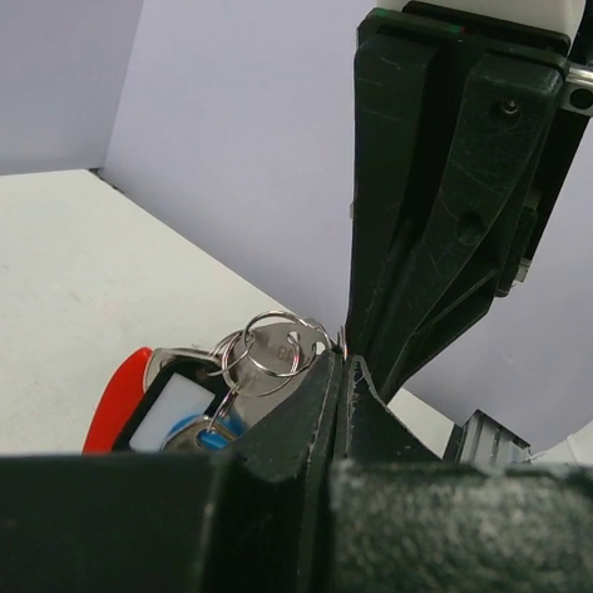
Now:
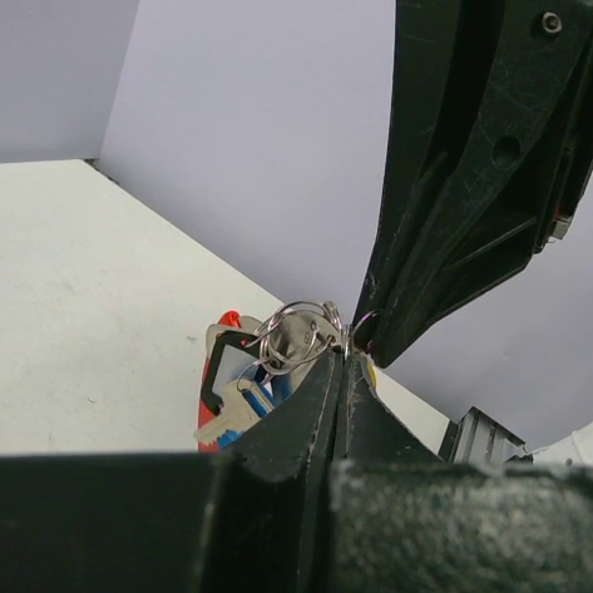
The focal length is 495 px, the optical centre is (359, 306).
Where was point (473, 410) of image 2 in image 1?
[477, 413]
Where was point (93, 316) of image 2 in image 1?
[98, 325]
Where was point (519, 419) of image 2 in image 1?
[524, 421]
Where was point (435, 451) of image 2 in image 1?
[438, 453]
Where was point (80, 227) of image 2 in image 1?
[85, 237]
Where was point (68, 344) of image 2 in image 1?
[74, 353]
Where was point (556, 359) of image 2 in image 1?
[559, 361]
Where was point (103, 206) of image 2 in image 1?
[108, 215]
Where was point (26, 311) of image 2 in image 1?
[33, 321]
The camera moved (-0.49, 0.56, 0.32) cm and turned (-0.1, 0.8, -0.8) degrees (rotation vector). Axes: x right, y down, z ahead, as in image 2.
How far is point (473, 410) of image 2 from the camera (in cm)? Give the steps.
Match in image 1: (477, 413)
Lens distortion: small
With the camera's turn undone = (477, 413) rotated by (0.1, -0.8, 0.8) degrees = (468, 413)
Parallax in x = 468 − 473 = -5 px, too small to triangulate
Depth ≈ 74.0 cm
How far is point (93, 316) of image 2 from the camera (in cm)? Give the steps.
Match in image 1: (98, 325)
Lens distortion: small
With the camera's turn undone = (98, 325) rotated by (0.1, -0.8, 0.8) degrees = (89, 321)
Parallax in y = 321 − 316 = 5 px, too small to triangulate
Depth ≈ 52.4 cm
